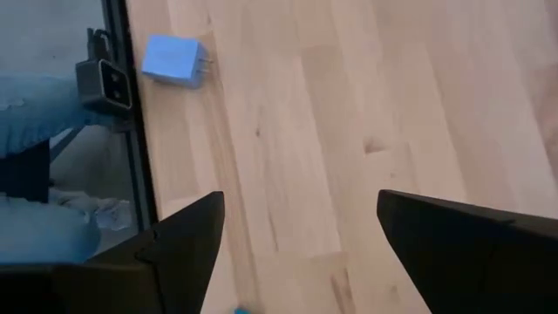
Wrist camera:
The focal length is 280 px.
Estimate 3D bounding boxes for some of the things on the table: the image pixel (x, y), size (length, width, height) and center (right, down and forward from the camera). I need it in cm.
- blue power adapter: [171, 59], [6.0, 4.9, 2.8], [-11.2, -10.2, 31.1] cm

